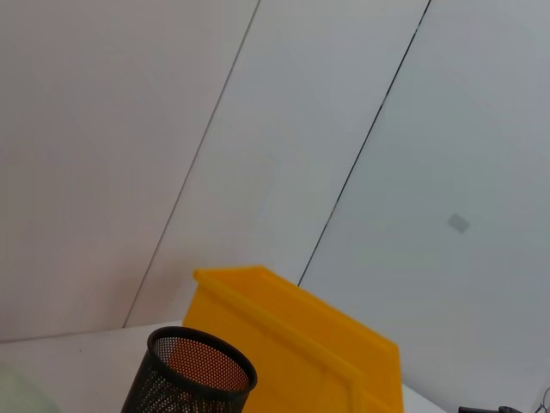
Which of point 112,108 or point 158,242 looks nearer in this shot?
point 112,108

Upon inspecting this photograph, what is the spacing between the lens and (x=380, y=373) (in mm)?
544

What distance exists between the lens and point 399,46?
2.803ft

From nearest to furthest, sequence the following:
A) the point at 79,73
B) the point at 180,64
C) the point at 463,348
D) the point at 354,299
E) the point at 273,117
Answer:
1. the point at 79,73
2. the point at 180,64
3. the point at 273,117
4. the point at 463,348
5. the point at 354,299

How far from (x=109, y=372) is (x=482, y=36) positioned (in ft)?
2.375

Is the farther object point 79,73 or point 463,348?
point 463,348

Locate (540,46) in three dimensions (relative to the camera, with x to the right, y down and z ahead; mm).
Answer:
(403, -242, 786)

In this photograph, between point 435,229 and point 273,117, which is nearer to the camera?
point 273,117

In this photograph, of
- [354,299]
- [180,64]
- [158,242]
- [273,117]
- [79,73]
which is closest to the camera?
[79,73]

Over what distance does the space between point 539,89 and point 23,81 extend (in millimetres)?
708

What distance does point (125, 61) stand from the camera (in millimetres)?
448

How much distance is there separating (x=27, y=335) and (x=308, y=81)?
0.444 meters

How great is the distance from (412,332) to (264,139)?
410 mm

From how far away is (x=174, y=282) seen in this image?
0.639m

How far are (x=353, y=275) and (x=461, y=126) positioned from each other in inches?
11.79

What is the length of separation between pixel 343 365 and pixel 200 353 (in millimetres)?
117

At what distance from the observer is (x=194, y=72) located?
51.9 centimetres

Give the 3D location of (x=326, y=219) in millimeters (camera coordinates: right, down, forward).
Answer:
(100, 19, 917)

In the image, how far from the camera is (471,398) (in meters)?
0.790

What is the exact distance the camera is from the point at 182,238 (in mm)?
613

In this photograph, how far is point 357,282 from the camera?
0.893 m

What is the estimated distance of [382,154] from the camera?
89.1cm

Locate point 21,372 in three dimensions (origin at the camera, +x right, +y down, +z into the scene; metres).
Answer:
(-0.207, 0.137, 0.443)
